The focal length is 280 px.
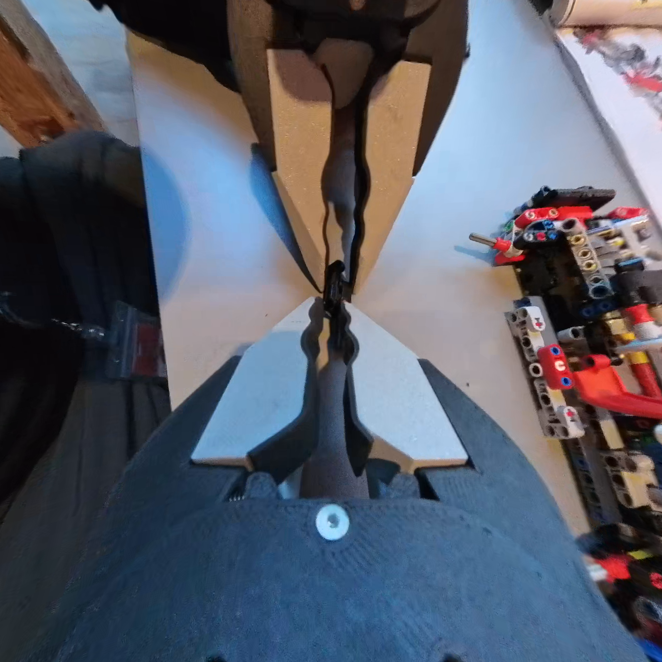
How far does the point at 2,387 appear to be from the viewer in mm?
191

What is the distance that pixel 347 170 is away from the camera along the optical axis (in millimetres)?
195

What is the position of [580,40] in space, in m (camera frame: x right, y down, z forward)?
(0.239, -0.278, 0.266)

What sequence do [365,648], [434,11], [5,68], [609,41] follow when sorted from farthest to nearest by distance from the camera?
[5,68]
[609,41]
[434,11]
[365,648]

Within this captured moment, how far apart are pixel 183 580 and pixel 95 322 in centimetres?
29.2

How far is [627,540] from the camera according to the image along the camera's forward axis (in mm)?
131

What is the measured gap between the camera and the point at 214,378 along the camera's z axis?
0.282 feet

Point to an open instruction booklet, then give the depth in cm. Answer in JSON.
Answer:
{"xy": [623, 64], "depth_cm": 25.9}

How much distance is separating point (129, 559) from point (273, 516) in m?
0.03

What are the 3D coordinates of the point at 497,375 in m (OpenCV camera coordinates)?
(0.097, 0.026, 0.161)

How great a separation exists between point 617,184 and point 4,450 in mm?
499

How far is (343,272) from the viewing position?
0.553ft

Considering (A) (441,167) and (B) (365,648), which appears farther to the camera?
(A) (441,167)

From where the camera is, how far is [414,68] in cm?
11.3

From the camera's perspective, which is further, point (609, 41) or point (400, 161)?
point (609, 41)

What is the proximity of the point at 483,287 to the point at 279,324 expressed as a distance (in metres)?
0.14

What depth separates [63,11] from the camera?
118.4cm

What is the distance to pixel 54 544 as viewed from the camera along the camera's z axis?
203 mm
